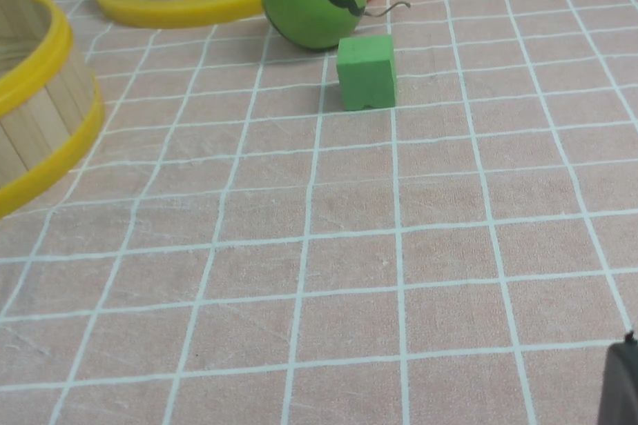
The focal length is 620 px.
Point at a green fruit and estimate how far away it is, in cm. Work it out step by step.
Pixel: (313, 6)
Edge pixels: (265, 14), (363, 14)
Size in pixels = 363 − 265 = 98 px
Actual size ≈ 7.0 cm
Distance = focal length × actual size ÷ size in pixels = 620 × 7.0 ÷ 98 = 44.3 cm
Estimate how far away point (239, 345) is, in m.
0.285
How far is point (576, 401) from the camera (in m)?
0.252
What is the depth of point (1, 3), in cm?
45.6
